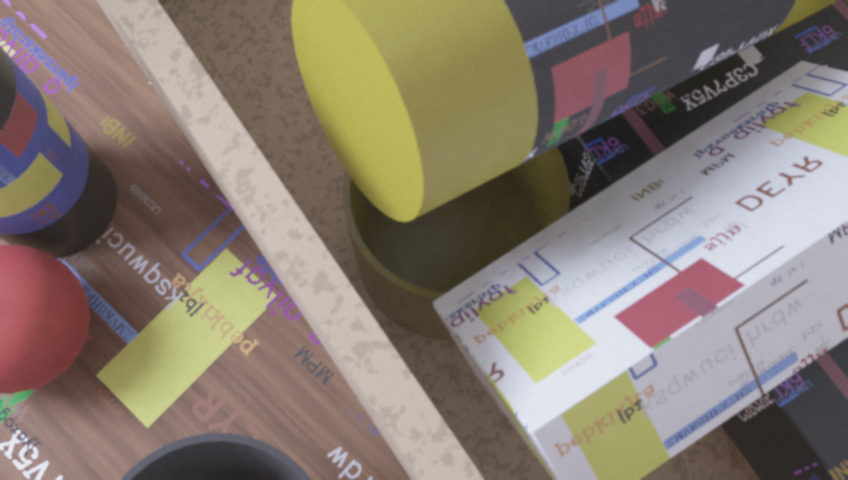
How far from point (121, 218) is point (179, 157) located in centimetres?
4.2

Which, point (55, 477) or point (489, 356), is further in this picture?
point (55, 477)

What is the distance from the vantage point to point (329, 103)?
285mm

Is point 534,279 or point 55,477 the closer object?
point 534,279

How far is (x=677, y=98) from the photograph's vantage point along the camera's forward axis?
0.363 metres

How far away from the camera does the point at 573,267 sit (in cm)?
30.0

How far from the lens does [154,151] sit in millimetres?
451

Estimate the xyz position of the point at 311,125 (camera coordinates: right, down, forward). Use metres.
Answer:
(-0.057, -0.058, 0.452)

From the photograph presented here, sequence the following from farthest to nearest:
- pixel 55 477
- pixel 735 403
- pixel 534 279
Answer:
pixel 55 477, pixel 534 279, pixel 735 403

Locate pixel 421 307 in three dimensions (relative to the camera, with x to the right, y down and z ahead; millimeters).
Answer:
(-1, 27, 362)

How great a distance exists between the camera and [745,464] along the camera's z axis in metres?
0.384

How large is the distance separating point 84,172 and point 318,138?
11.3 cm

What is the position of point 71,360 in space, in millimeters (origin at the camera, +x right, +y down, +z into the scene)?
(-156, 53, 395)

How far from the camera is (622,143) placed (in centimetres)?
35.4

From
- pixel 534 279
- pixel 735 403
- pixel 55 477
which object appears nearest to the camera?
pixel 735 403

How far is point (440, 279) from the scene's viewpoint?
1.389ft

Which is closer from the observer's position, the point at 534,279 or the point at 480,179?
the point at 480,179

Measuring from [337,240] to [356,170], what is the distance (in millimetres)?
145

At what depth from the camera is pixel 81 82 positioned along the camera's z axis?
463 millimetres

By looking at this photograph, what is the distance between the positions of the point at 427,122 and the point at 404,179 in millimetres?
26

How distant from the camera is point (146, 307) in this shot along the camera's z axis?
0.426 m

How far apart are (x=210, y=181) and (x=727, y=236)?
26.5cm

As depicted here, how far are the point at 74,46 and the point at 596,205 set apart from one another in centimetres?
30.0
